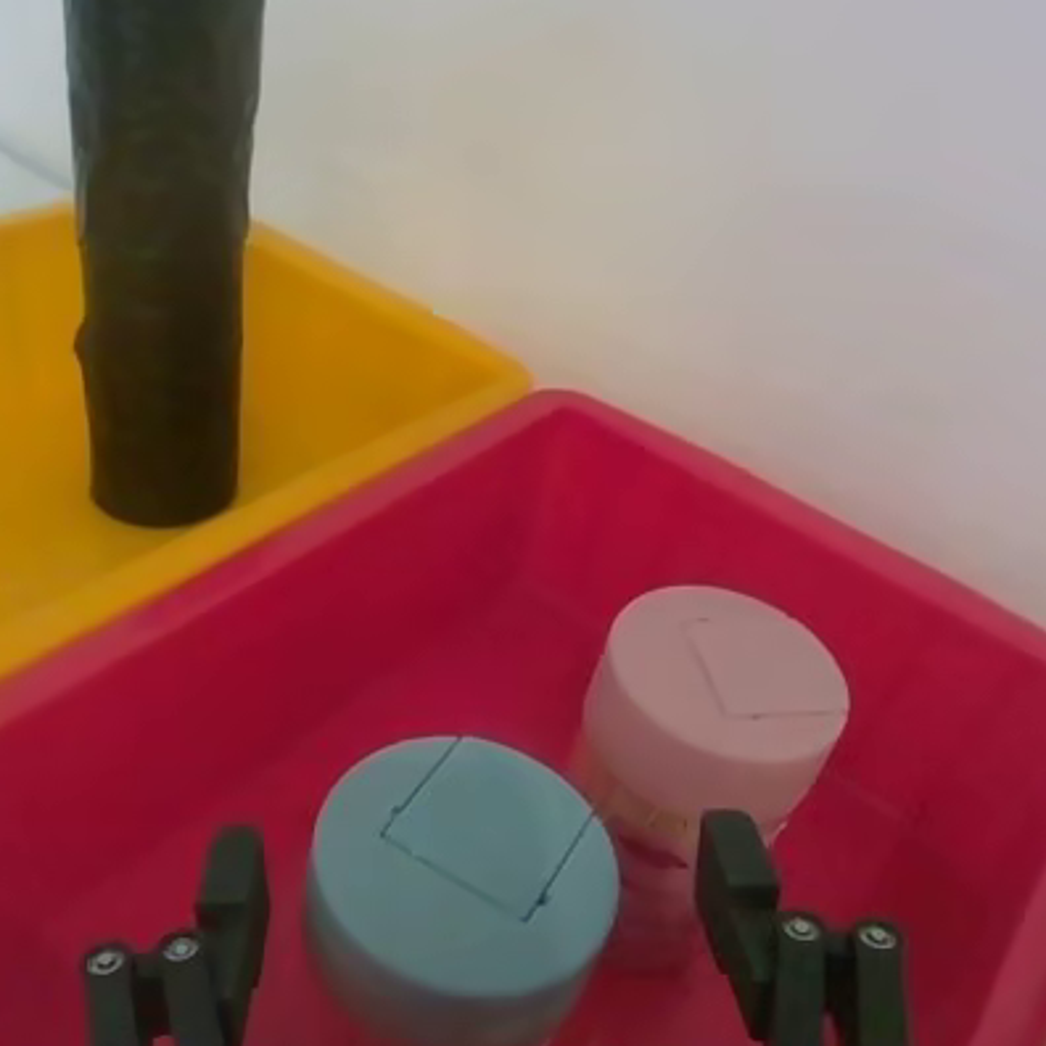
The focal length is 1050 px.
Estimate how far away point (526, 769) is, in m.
0.181
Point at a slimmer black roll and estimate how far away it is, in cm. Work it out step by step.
Pixel: (165, 244)
Edge pixels: (80, 254), (241, 254)
Size in the image = 241 - 80 = 161 px
True size ≈ 4.3 cm
Distance from the camera = focal length · true size / size in the image = 1050 · 4.3 / 161 = 28.0 cm
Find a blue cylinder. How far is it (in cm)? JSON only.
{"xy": [460, 870], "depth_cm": 16.4}
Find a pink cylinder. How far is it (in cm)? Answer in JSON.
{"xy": [711, 709], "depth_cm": 20.3}
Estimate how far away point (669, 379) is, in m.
0.372
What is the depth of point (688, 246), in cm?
34.7
